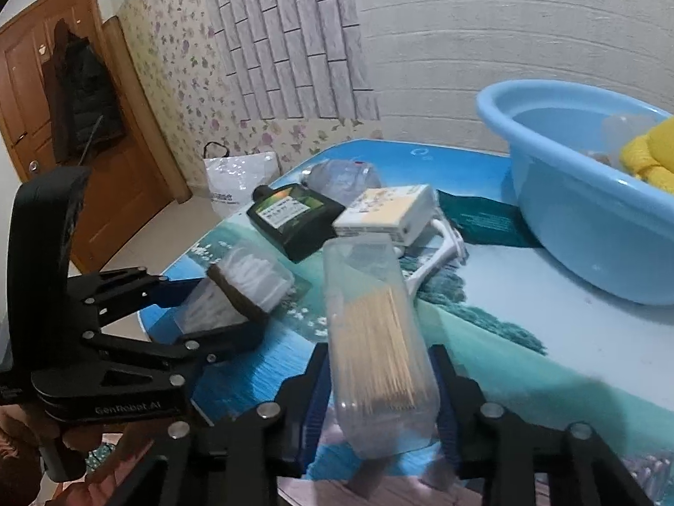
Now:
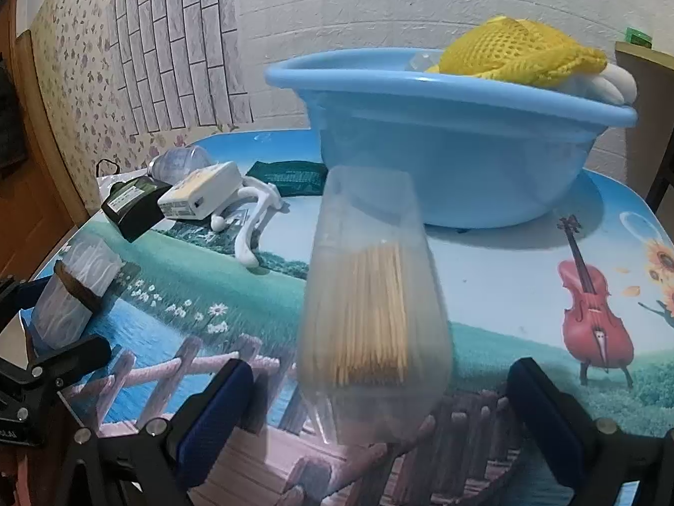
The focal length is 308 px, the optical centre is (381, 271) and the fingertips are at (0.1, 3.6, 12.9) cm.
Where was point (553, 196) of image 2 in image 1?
out of view
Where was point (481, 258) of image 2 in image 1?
[644, 329]
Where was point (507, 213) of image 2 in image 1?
out of view
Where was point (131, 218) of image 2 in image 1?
[301, 239]
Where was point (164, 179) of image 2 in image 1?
[328, 194]
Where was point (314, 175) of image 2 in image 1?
[509, 223]
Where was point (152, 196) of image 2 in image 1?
[325, 216]
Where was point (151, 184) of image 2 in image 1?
[314, 199]
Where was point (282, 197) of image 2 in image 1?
[465, 240]
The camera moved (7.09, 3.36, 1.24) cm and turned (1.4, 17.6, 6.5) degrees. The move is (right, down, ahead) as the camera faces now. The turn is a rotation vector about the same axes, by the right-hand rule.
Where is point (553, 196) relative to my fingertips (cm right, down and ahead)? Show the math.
Match in image 1: out of view, so can't triangulate
Depth by eye ≈ 16.0 cm
Right of the camera ≈ 10.3 cm
Down from the camera ≈ -4.5 cm
From the fingertips = (right, down, depth) - fingertips = (10.3, -4.5, 16.0) - (0.1, 3.6, 12.9) = (10.2, -8.1, 3.1) cm
Would the fingertips close on that exact spot? no
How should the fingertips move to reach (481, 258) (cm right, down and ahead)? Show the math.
Match in image 1: (644, 329)
Lens distortion: too large to triangulate
Depth by eye ≈ 16.7 cm
Right of the camera ≈ 5.6 cm
Down from the camera ≈ -0.8 cm
From the fingertips = (right, down, depth) - fingertips = (5.6, -0.8, 16.7) - (0.1, 3.6, 12.9) = (5.5, -4.4, 3.8) cm
Would the fingertips close on that exact spot? no
